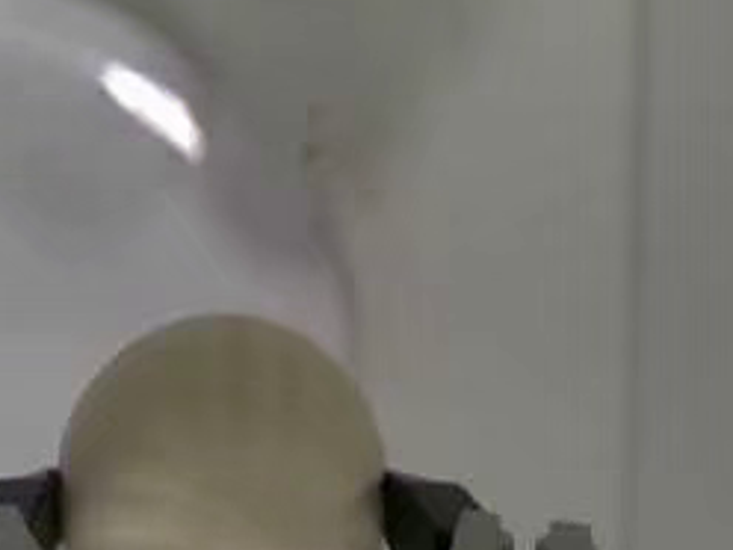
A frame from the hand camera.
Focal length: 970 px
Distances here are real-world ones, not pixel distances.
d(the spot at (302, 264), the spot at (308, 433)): 5.9 inches
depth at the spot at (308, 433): 9.0 inches
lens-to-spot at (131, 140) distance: 13.7 inches
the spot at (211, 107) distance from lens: 14.1 inches
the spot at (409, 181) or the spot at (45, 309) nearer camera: the spot at (45, 309)
